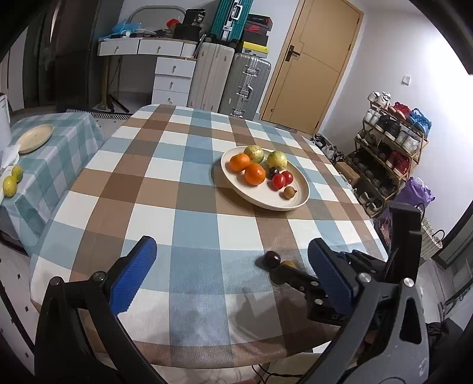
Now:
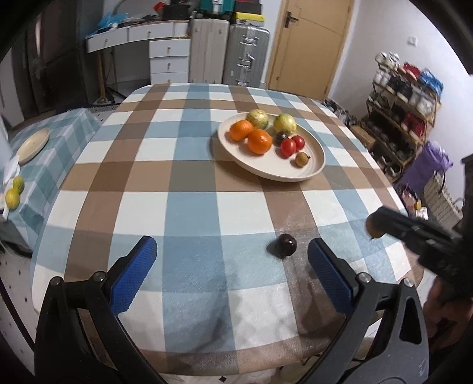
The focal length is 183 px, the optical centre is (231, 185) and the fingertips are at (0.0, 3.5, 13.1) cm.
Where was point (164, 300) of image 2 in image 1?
[168, 300]
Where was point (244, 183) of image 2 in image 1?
[239, 208]
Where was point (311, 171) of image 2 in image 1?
[296, 203]
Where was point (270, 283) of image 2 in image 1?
[258, 290]
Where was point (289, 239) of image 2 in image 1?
[275, 255]
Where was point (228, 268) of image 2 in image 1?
[225, 276]
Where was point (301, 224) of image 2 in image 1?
[285, 246]
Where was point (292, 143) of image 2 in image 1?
[282, 177]
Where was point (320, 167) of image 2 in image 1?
[304, 200]
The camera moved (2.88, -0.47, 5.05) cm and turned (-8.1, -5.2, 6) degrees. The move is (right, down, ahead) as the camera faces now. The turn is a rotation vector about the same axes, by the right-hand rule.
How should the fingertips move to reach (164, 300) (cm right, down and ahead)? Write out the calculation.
Same point in image 1: (168, 300)
Lens distortion: too large to triangulate
Estimated depth ≈ 16.3 cm
Right of the camera ≈ -7.5 cm
Down from the camera ≈ 12.8 cm
From the fingertips = (right, down, depth) − fingertips = (-7.5, 12.8, 16.3) − (0.0, 3.5, 13.1) = (-7.5, 9.3, 3.2) cm
Between the fingers? no
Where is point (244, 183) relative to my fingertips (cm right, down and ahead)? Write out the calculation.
Same point in image 1: (239, 208)
Lens distortion: small
Without the rotation = (239, 208) rotated by (8.1, 5.2, -6) degrees = (257, 180)
Parallax in x = 257 − 244 = 13 px
Pixels from centre = 257 − 231 = 26 px
Depth = (focal length × move right − pixels from centre × move ahead) ÷ parallax = (183 × 2.88 − 26 × 5.05) ÷ 13 = (527.04 − 131.3) ÷ 13 = 395.74 ÷ 13 = 30.4 cm
Right of the camera ≈ 2.0 cm
Down from the camera ≈ -0.4 cm
From the fingertips = (right, down, depth) − fingertips = (2.0, -0.4, 30.4) − (0.0, 3.5, 13.1) = (2.0, -3.9, 17.3) cm
Between the fingers? no
